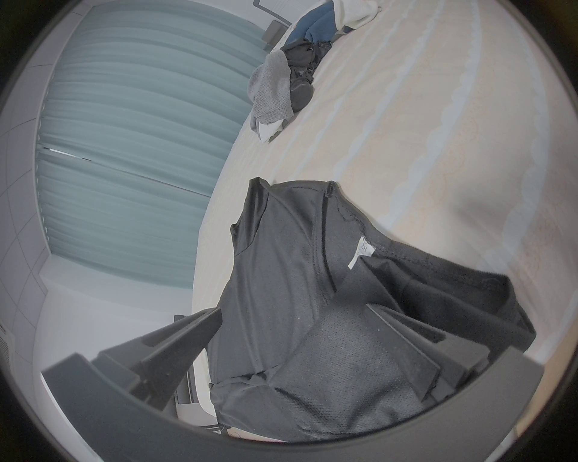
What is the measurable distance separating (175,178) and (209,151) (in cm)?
44.0

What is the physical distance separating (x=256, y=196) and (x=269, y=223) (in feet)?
0.250

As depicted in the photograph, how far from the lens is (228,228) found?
459mm

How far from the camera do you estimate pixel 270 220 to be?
0.245 m

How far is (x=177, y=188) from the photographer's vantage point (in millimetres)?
1379

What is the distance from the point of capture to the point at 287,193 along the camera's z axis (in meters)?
0.216

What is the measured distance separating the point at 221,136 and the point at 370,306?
5.387 ft

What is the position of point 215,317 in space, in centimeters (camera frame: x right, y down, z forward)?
(-4.3, 5.2, 8.1)

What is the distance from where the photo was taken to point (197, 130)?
1.142 metres

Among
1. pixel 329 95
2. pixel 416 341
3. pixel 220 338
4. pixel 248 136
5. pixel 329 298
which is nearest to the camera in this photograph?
pixel 416 341

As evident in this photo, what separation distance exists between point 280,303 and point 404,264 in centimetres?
14.2

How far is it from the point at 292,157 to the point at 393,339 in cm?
26.3

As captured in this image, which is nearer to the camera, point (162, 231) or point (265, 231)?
point (265, 231)

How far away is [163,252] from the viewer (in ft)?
5.783

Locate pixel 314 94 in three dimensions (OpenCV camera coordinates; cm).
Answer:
(5.2, -27.2, 24.8)

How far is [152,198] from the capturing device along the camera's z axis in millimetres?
1316

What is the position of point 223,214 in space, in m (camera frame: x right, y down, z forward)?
(-0.258, -0.066, 0.590)

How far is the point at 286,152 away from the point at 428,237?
0.260 meters

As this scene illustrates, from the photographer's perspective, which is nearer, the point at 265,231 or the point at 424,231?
the point at 424,231

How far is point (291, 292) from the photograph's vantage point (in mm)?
167

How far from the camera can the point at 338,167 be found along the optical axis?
0.160m

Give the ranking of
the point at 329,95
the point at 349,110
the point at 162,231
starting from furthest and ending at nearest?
the point at 162,231 > the point at 329,95 > the point at 349,110

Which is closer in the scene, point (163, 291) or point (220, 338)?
point (220, 338)
